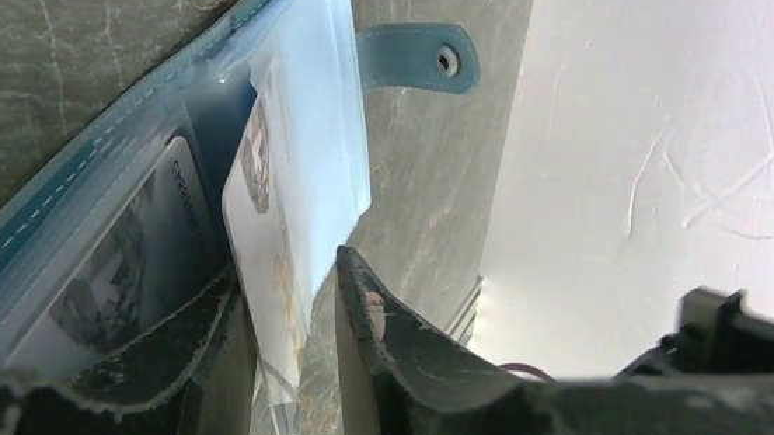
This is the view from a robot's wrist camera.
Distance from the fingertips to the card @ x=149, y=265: 5cm.
